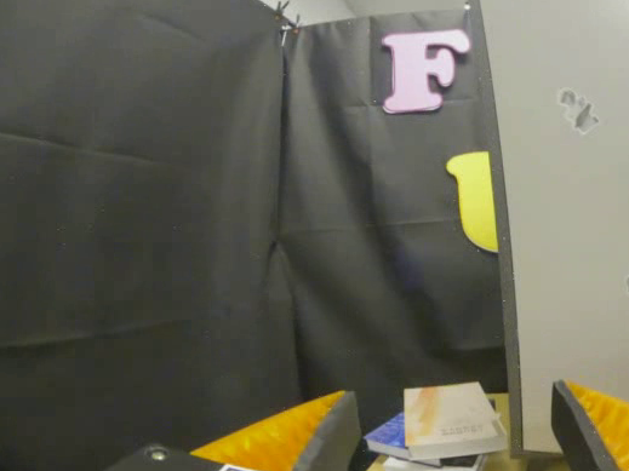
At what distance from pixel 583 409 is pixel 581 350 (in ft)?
0.71

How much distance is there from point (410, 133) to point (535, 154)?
1.829ft

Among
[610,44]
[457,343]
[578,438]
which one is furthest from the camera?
[457,343]

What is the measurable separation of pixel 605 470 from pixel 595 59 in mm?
350

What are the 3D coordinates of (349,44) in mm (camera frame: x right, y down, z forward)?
(57, -539, 866)

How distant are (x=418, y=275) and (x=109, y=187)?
0.67m

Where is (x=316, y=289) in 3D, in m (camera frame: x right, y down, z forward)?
(0.001, 0.147, 0.928)

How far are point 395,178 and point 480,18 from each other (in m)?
0.53

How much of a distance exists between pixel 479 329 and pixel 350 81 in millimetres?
718

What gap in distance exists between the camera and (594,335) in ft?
0.82

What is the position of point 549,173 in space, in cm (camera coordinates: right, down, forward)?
(19.4, -5.8, 27.6)

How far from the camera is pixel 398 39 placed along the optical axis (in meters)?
0.82

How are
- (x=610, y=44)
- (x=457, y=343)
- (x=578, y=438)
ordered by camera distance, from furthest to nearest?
(x=457, y=343) → (x=610, y=44) → (x=578, y=438)

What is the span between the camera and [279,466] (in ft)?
0.30

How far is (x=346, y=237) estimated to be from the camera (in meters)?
0.89

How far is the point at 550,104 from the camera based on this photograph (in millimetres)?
270

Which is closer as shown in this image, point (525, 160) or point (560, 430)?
point (560, 430)

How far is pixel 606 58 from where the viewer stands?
0.23 metres

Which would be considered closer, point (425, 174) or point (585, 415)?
point (585, 415)

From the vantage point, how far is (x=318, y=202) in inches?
35.82

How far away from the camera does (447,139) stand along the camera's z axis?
770mm

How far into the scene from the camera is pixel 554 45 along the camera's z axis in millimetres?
262

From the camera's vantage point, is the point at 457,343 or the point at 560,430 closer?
the point at 560,430
